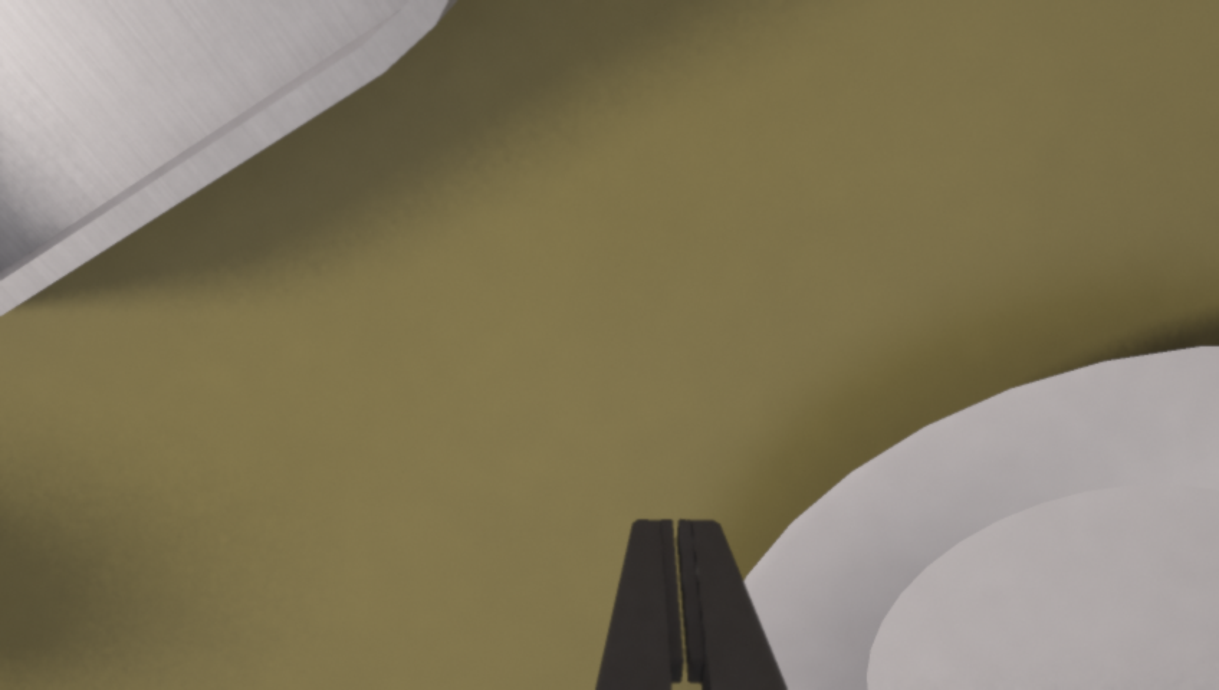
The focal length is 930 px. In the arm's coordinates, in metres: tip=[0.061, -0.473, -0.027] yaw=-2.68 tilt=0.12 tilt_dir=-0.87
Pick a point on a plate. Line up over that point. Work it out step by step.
Plate: at (1018, 545)
Where the gripper would land: (661, 283)
Error right in the picture ≈ 0.083 m
Error up in the picture ≈ -0.062 m
Picture right, in the arm's axes = (cos(yaw), sin(yaw)) = (cos(-2.68), sin(-2.68)) = (-0.895, -0.445)
Picture up, in the arm's axes = (-sin(yaw), cos(yaw)) = (0.445, -0.895)
Move = error right · picture right + error up · picture up = 0.083 · (-0.895, -0.445) + (-0.062) · (0.445, -0.895) = (-0.102, 0.019) m
New position = tip + move = (0.061, -0.473) + (-0.102, 0.019) = (-0.041, -0.454) m
Length of the move = √((-0.102)² + 0.019²) = 0.104 m
Lined up already (within 0.02 m)? 0.104 ≥ 0.02, so no
